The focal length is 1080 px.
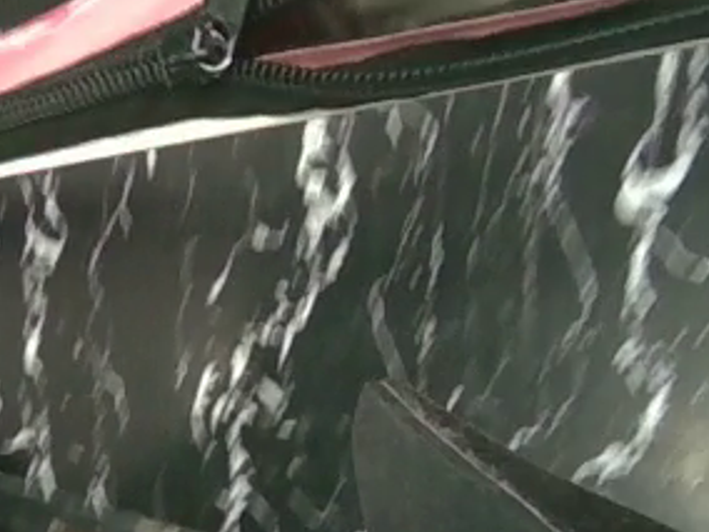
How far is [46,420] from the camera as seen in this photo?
548 millimetres

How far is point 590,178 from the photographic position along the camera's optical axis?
43.1 cm

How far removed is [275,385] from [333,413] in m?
0.029

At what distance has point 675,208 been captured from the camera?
42.0 cm

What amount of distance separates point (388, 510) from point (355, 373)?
337 mm

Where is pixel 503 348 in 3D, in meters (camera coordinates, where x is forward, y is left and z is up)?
(0.448, -0.055, -0.032)

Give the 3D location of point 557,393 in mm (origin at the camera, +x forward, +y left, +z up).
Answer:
(441, -74, -49)

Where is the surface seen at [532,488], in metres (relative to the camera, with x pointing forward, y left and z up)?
(0.111, -0.016, -0.021)

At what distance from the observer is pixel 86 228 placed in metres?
0.527

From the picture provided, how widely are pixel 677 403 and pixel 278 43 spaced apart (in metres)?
0.305

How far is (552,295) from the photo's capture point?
439mm

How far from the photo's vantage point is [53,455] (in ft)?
1.797

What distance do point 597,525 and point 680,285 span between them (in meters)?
0.333

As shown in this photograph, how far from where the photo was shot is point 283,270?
1.591ft

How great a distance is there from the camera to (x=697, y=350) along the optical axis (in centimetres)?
42.0

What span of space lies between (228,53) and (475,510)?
0.243ft

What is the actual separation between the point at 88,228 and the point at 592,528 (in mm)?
455

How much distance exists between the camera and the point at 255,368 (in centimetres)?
49.4
